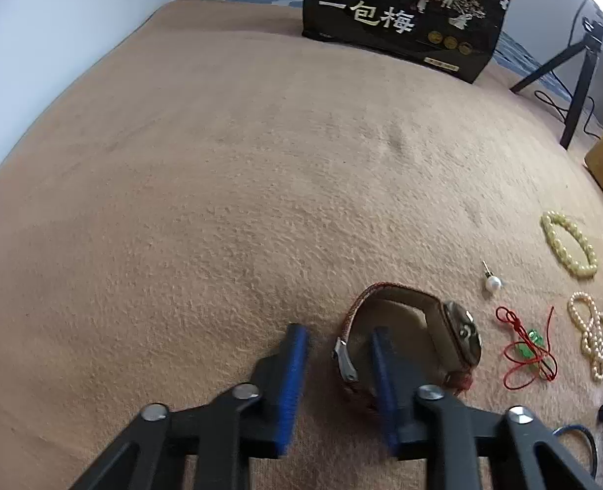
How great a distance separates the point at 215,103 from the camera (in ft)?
0.654

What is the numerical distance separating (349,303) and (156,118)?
17.9cm

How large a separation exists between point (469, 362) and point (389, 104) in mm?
207

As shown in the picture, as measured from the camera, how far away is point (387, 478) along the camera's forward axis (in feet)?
0.291

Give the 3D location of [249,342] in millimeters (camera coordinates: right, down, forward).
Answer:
(-21, 38, 115)

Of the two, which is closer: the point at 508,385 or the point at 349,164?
the point at 508,385

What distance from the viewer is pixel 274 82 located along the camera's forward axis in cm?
22.5

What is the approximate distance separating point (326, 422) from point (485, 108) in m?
0.333

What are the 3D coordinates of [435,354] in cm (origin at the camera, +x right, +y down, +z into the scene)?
(5.8, 4.8, 11.7)

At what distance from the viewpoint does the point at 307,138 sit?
185 millimetres

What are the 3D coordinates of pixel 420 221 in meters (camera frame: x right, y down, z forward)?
(0.065, -0.013, 0.157)

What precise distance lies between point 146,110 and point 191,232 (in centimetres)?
12.6

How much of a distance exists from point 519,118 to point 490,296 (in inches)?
11.06

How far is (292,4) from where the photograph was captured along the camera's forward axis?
1.529 ft

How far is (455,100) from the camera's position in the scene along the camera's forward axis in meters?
0.258

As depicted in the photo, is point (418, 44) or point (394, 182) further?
point (418, 44)

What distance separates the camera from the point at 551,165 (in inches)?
8.88

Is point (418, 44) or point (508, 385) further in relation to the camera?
point (418, 44)

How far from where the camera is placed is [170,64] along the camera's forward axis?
0.236 meters

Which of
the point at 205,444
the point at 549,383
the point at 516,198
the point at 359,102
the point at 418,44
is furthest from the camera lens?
the point at 418,44

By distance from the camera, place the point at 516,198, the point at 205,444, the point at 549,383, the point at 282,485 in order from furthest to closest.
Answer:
1. the point at 516,198
2. the point at 549,383
3. the point at 282,485
4. the point at 205,444

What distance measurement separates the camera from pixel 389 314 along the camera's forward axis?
126mm

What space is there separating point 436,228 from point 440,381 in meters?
0.084
